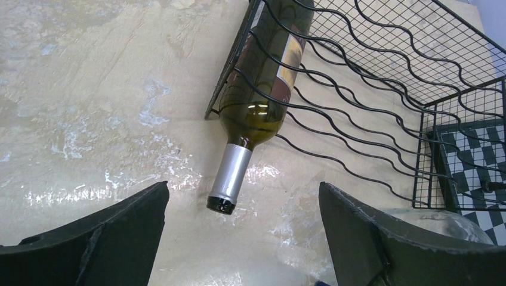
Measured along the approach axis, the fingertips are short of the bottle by 11 centimetres.
